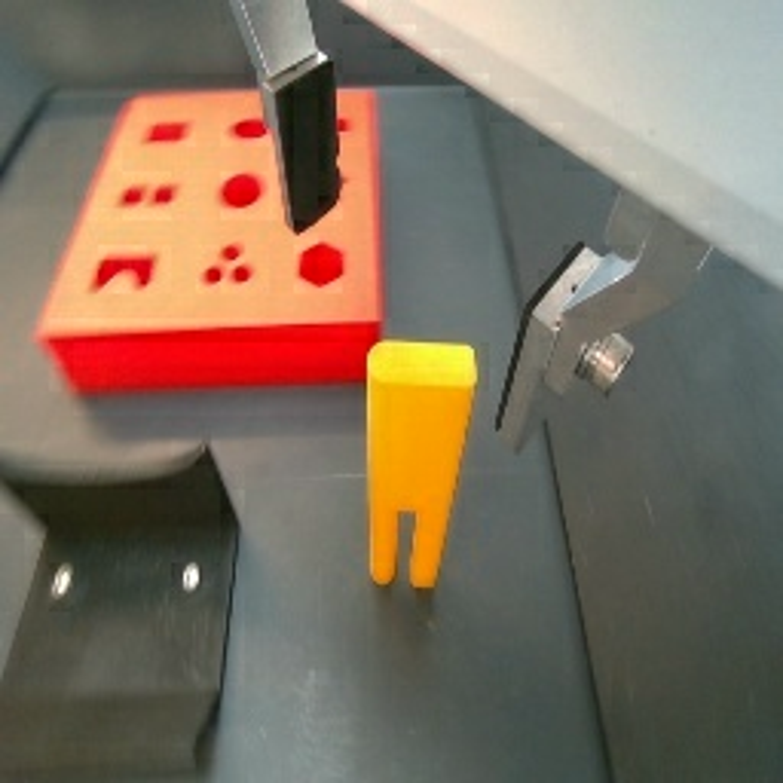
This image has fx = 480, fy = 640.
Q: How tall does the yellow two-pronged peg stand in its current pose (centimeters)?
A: around 15.2 centimeters
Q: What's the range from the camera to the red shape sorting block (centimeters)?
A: around 34.2 centimeters
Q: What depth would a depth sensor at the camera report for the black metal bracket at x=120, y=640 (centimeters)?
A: around 26.7 centimeters
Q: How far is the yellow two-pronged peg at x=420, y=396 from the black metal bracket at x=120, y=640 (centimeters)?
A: around 21.4 centimeters
